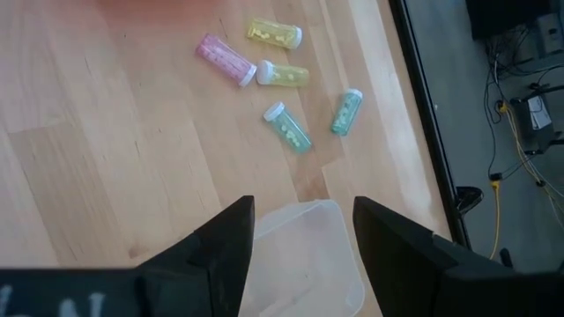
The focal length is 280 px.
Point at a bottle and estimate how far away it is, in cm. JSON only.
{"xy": [283, 75], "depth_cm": 32.8}
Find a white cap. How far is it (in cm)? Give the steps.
Position in the image: (275, 110)
Opposite edges: (266, 119), (282, 103)
Size in the image = sqrt((282 - 266)**2 + (119 - 103)**2) = 23 px
Real size ~ 2.6 cm
Depth = focal length * real size / size in the image = 280 * 2.6 / 23 = 31.7 cm
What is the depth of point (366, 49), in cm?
43.2
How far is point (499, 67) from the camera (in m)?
2.44
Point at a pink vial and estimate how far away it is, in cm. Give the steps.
Position in the image: (212, 49)
Opposite edges: (201, 41), (251, 78)
Size in the image = sqrt((251 - 201)**2 + (78 - 41)**2) = 62 px
Real size ~ 6.3 cm
Depth = focal length * real size / size in the image = 280 * 6.3 / 62 = 28.5 cm
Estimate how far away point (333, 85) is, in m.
0.39
